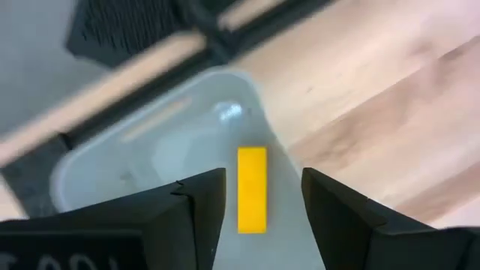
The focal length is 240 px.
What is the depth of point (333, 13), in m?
0.226
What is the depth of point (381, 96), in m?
0.227
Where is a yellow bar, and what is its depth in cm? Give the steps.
Pixel: (252, 187)
Edges: (252, 146), (252, 233)
Size in the image = 233 − 146 = 87 px
Real size ≈ 7.4 cm
Depth = focal length × real size ÷ size in the image = 240 × 7.4 ÷ 87 = 20.4 cm
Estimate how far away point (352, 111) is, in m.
0.227
